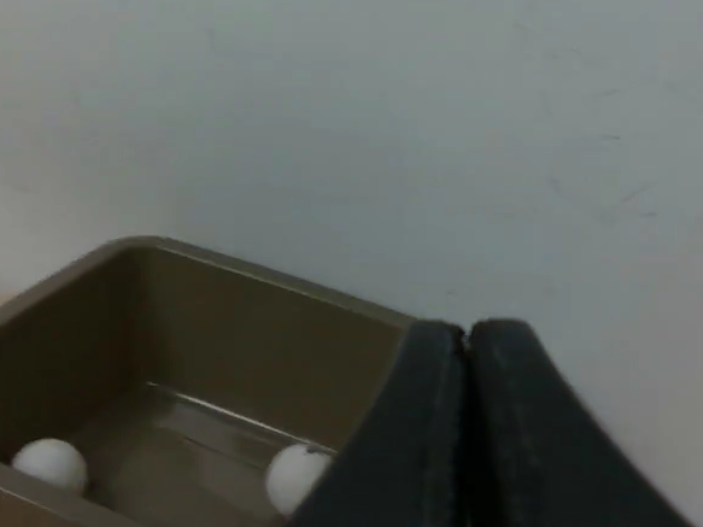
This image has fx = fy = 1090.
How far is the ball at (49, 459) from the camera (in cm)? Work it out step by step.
Actual span: about 3.7 cm
Opposite edges: (22, 448), (86, 474)
Span in the image = sqrt((86 - 22)^2 + (474 - 448)^2) = 69 px
Depth = focal length * actual span / span in the image = 1090 * 3.7 / 69 = 58.4 cm
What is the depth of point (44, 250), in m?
0.780
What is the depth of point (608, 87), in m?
0.577
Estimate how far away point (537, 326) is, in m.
0.633
